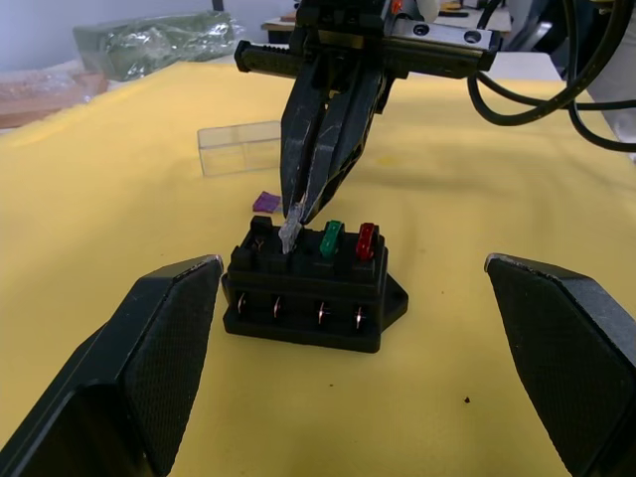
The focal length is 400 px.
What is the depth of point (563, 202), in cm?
25.6
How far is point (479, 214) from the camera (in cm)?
24.7
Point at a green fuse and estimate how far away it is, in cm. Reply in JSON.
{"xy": [331, 239], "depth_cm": 16.9}
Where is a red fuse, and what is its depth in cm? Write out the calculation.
Position in the image: (366, 241)
Edges: (363, 260), (366, 223)
Span in the image = √((366 − 363)² + (260 − 223)²) = 37 px
Physical span ≈ 1.6 cm
Distance = focal length × physical span / span in the image = 400 × 1.6 / 37 = 17.3 cm
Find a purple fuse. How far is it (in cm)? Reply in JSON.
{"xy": [265, 201], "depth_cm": 26.6}
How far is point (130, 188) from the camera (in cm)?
29.9
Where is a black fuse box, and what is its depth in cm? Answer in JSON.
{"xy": [308, 292], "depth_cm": 16.6}
